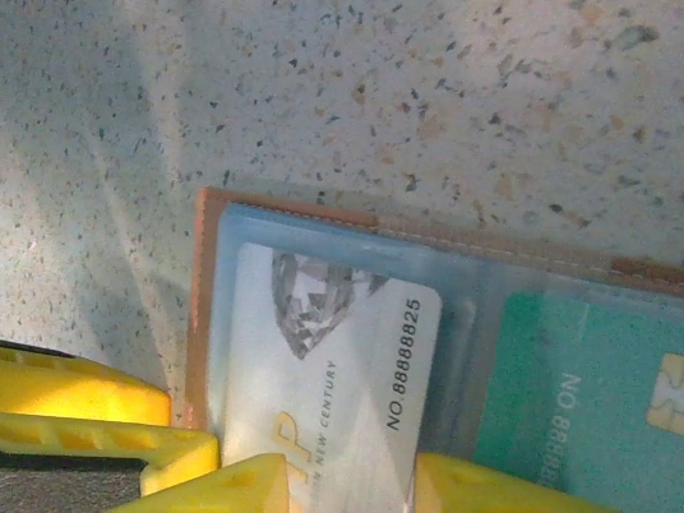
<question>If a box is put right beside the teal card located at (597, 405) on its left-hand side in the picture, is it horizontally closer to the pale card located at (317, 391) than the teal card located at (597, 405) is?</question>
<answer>yes</answer>
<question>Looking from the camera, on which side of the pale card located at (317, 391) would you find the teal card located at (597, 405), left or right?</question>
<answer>right</answer>
